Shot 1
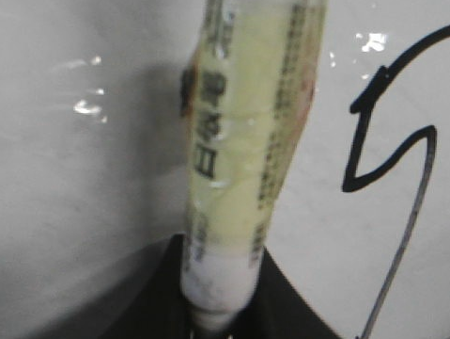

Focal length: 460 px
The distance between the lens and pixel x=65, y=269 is 11.5 cm.
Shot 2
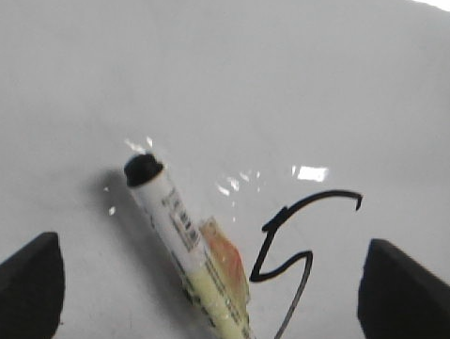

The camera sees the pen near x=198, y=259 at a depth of 19.6 cm.
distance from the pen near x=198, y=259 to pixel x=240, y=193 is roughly 4.4 cm
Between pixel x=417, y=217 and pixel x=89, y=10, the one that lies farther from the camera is pixel x=417, y=217.
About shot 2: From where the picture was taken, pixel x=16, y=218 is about 17.9 cm away.
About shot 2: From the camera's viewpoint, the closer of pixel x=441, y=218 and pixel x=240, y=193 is pixel x=240, y=193.
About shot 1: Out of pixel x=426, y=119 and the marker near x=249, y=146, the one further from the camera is pixel x=426, y=119.
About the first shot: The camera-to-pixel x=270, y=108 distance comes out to 7.2 cm.
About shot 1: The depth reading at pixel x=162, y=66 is 11.3 cm.
